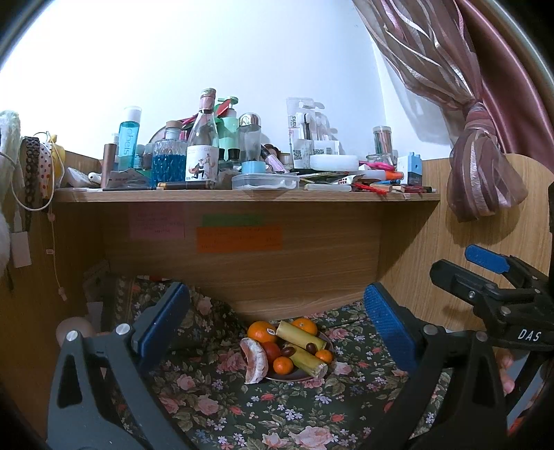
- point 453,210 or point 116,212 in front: Point 453,210.
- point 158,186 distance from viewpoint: 10.1in.
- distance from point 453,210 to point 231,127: 17.9in.
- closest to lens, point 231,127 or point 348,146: Point 231,127.
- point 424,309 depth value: 16.1in.
